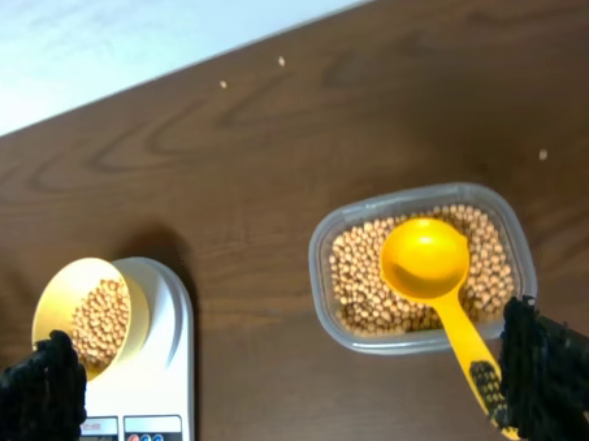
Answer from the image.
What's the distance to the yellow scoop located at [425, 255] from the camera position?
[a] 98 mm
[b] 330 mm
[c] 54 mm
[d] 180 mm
b
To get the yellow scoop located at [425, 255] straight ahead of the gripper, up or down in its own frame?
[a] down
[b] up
a
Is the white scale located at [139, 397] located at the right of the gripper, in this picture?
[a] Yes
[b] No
b
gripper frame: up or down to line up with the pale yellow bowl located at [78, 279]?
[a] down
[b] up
a
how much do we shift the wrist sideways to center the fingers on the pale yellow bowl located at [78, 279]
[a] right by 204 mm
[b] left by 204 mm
b
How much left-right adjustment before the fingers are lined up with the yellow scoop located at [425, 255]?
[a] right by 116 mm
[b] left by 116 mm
a
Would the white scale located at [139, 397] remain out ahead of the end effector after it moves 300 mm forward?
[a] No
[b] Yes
a
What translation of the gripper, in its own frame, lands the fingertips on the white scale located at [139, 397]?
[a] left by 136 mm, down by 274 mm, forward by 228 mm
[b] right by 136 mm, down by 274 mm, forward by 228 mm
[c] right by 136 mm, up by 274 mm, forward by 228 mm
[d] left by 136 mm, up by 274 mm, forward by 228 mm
a
